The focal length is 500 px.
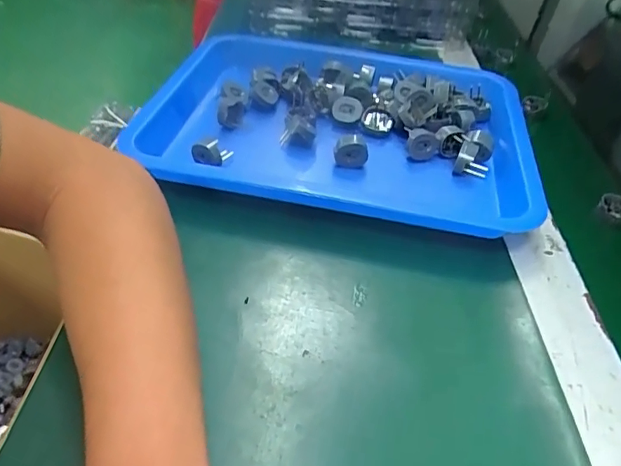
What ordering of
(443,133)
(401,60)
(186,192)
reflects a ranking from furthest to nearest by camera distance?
(401,60)
(443,133)
(186,192)

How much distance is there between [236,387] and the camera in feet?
0.906

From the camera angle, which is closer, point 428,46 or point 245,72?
point 245,72

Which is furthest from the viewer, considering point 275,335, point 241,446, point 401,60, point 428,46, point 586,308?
point 428,46

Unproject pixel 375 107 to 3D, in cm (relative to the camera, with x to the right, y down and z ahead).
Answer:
(6.2, -11.9, 47.2)

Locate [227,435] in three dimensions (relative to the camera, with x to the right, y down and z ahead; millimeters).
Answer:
(-42, 103, 255)

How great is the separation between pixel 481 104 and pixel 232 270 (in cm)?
32.6

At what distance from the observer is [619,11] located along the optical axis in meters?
1.116

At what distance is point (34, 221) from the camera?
0.288 meters

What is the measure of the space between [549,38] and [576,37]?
18.9 cm

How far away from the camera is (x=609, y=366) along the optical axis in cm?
30.6

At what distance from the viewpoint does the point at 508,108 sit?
480mm

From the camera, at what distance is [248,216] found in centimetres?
38.8

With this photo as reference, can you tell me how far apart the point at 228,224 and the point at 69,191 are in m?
0.125

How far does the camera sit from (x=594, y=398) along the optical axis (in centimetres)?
28.9

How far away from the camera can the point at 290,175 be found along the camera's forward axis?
0.462 m

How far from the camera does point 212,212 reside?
0.385m

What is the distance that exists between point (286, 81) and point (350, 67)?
0.286 feet

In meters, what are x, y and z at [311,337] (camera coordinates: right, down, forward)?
(0.001, 0.063, 0.302)

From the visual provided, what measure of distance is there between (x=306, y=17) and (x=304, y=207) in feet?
1.289

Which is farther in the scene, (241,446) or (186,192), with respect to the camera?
(186,192)

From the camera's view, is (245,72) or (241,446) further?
(245,72)

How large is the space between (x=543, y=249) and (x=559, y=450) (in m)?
0.168
